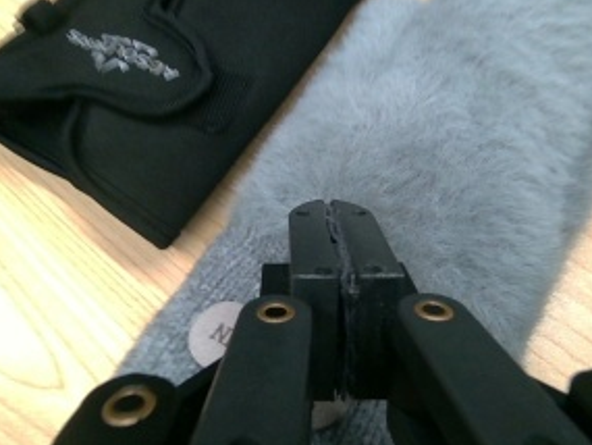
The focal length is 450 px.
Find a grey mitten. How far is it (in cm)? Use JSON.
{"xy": [474, 132], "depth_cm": 14.0}
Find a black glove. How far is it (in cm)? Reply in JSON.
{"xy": [163, 71], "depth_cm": 13.9}
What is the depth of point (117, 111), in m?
0.14
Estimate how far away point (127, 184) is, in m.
0.13
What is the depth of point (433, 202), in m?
0.13
